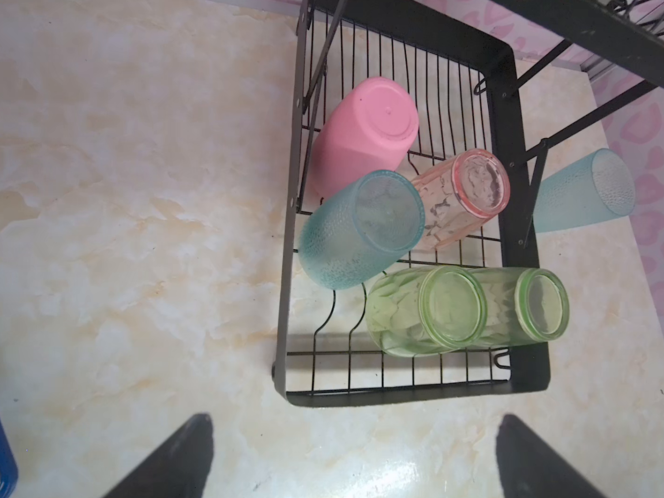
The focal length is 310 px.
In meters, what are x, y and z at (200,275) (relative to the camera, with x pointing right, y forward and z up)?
(-0.121, 0.301, -0.024)

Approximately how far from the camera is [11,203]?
27.0 cm

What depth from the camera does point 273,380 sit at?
300 millimetres

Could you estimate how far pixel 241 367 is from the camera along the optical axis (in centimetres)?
29.5

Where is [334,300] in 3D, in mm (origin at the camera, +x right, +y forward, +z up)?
(3, 329, -50)

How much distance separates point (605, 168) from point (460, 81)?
0.706 feet

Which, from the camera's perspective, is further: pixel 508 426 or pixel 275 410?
pixel 275 410

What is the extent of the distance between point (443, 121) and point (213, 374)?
1.305 ft

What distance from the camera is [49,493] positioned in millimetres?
240

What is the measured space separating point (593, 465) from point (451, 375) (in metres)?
0.26

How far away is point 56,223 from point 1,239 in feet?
0.12

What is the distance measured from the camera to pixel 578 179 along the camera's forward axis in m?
0.35

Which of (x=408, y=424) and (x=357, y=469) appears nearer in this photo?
(x=357, y=469)

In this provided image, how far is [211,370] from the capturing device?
288 mm

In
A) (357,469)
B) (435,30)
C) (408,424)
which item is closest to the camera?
(357,469)

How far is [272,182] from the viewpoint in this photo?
0.34 m

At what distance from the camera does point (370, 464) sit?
0.31 metres

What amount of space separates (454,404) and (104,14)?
0.53m

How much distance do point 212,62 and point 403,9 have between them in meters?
0.22

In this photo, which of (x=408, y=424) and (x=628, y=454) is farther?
(x=628, y=454)

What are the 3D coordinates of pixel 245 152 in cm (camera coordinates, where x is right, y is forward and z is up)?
(-9.0, 33.9, 9.5)

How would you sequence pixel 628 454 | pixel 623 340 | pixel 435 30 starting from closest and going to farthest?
pixel 435 30 < pixel 628 454 < pixel 623 340

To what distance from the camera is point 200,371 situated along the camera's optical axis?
285mm
